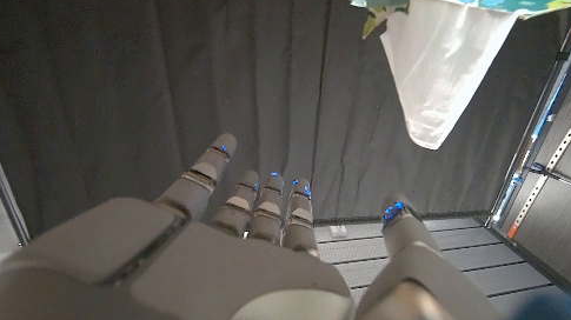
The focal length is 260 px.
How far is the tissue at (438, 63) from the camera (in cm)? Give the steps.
Physical span ~ 6.1 cm
Edges: (384, 33), (477, 86)
Span in the image = sqrt((477 - 384)**2 + (86 - 33)**2) = 107 px
Depth = focal length * physical span / span in the image = 260 * 6.1 / 107 = 14.8 cm
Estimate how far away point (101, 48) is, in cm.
55.5
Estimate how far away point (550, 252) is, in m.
1.823
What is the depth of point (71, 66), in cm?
55.6
